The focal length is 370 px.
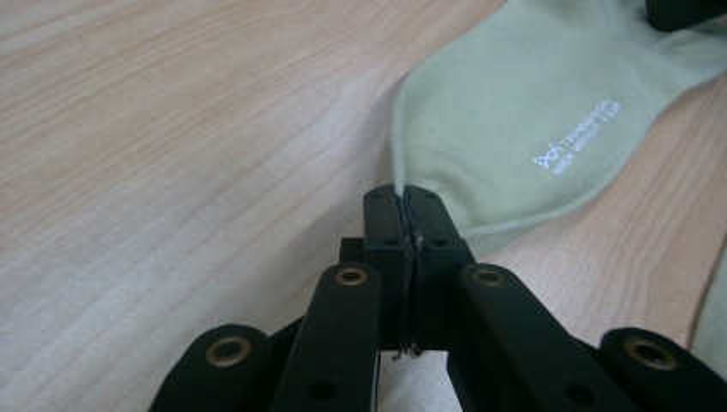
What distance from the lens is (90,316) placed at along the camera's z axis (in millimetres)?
96

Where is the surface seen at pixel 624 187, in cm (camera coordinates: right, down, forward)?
(9.6, -0.7, 13.5)

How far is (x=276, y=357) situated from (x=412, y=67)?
11.2 centimetres

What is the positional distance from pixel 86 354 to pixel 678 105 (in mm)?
225

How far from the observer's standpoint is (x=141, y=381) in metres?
0.09

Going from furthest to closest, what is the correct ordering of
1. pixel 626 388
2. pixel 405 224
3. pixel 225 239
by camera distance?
pixel 225 239
pixel 405 224
pixel 626 388

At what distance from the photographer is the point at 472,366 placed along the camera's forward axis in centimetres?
6.9

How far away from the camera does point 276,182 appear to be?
0.12 m

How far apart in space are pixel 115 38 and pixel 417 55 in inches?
4.21

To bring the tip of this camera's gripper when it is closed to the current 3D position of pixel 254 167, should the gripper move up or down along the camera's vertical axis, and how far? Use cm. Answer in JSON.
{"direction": "up", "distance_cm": 2.0}

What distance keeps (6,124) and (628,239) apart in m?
0.20

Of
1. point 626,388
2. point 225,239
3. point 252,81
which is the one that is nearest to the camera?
point 626,388

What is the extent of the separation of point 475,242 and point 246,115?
0.08m

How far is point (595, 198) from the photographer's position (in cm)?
12.8

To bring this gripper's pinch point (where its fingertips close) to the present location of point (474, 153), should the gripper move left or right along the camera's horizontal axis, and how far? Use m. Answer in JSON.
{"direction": "right", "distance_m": 0.025}

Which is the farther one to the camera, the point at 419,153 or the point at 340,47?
the point at 340,47

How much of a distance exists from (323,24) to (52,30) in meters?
0.09

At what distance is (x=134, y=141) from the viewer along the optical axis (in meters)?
0.11

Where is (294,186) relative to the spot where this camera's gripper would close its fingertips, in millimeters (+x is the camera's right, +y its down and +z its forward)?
(-31, -14, 4)

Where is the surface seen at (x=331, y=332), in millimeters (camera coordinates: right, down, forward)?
(-5, 20, 59)

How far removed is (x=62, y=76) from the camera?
11.8cm

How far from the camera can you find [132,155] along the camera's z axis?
0.11m

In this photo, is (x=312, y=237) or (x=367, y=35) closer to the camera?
(x=312, y=237)

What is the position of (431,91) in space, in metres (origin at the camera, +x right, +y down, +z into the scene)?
(0.022, -0.038, 0.124)

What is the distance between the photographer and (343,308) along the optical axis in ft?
0.21

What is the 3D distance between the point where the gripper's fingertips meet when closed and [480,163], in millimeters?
34

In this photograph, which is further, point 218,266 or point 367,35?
point 367,35
